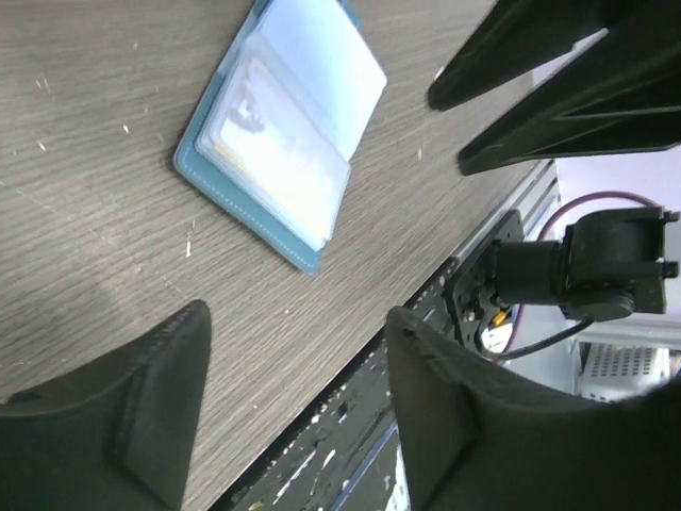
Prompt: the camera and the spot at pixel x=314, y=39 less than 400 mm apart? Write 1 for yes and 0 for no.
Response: 1

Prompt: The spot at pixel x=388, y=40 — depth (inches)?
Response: 13.7 in, roughly.

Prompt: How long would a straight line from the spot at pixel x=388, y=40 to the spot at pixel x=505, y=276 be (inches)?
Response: My estimate is 9.4 in.

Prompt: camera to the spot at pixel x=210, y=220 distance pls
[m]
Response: That's 0.215 m.

